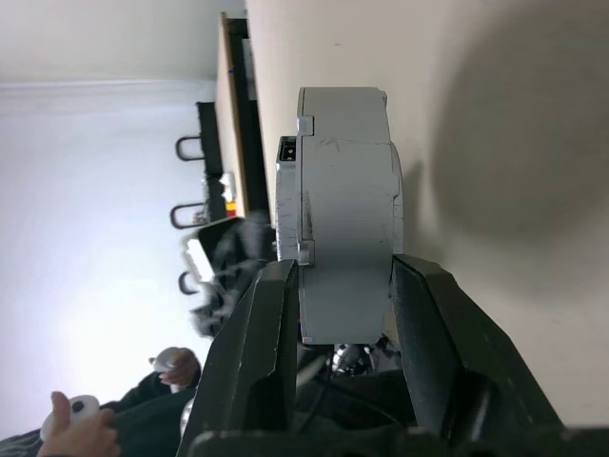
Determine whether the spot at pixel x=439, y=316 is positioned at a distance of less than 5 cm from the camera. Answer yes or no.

no

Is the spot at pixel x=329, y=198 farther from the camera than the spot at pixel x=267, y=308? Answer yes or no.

yes

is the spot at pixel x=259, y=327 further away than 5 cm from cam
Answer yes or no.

yes

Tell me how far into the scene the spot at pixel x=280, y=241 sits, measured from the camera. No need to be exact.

11 cm

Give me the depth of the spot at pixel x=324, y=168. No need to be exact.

10 cm

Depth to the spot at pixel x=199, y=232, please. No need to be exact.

24 cm

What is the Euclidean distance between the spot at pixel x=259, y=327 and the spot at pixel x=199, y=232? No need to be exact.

19 cm

